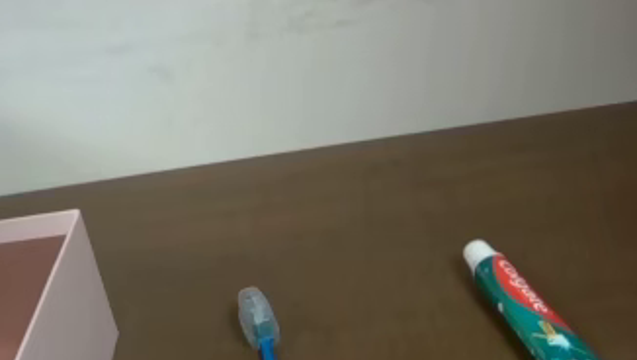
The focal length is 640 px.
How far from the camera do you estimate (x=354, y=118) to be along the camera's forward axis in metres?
0.621

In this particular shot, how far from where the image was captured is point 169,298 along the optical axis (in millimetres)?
420

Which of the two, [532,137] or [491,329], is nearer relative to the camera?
[491,329]

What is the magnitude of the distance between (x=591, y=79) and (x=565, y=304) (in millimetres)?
313

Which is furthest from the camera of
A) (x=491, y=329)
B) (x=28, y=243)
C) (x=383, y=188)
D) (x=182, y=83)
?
(x=182, y=83)

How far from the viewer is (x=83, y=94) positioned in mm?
578

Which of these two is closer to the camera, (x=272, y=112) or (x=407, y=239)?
(x=407, y=239)

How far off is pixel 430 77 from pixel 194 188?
0.238m

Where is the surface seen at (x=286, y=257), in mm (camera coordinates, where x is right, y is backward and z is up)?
(-24, -455, -55)

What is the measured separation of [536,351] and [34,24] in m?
0.476

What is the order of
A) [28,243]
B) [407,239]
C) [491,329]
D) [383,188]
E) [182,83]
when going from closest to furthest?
[28,243] < [491,329] < [407,239] < [383,188] < [182,83]

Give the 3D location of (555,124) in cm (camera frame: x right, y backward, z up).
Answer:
(20.8, -61.9, 4.8)

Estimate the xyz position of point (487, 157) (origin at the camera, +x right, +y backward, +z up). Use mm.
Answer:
(139, -571, 17)

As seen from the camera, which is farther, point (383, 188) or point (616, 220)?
point (383, 188)

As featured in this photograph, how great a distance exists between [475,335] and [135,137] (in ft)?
1.235

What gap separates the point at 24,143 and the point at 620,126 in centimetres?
54.2

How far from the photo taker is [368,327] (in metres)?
0.378

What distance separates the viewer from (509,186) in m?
0.520

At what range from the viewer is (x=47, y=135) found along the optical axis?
0.590 m

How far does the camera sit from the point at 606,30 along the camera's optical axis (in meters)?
0.614

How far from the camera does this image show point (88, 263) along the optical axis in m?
0.351

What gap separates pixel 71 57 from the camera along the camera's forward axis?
563 millimetres

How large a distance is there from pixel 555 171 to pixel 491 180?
0.161 ft
